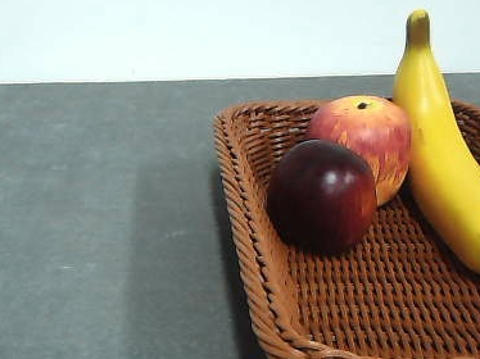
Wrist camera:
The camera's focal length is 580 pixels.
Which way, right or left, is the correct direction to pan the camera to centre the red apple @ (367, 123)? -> right
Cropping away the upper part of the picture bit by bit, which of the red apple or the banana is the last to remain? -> the banana
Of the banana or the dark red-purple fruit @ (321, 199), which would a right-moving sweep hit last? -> the banana
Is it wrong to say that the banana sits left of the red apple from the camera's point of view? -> yes
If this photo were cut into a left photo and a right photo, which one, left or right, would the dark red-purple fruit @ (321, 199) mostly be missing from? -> left
